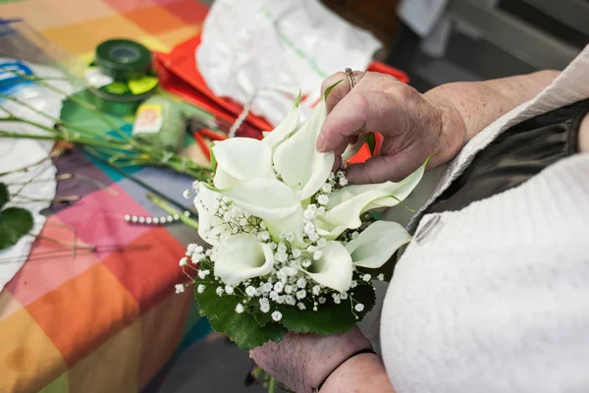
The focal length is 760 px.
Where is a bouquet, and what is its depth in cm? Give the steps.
Pixel: (289, 236)
Edge pixels: (236, 342), (332, 86)
Apparent size = sqrt((332 - 236)^2 + (342 - 86)^2) = 273 px
True size: about 25.1 cm
Depth = focal length * true size / apparent size = 760 * 25.1 / 273 = 69.9 cm
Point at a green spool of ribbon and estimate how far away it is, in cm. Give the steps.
Pixel: (119, 90)
Edge pixels: (88, 87), (152, 93)
Apparent size = sqrt((152 - 88)^2 + (93 - 87)^2) = 64 px
True size: about 8.9 cm
Depth = focal length * true size / apparent size = 760 * 8.9 / 64 = 105.7 cm
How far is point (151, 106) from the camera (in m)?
1.04
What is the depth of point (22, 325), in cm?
78.9
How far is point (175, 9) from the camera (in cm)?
129.2
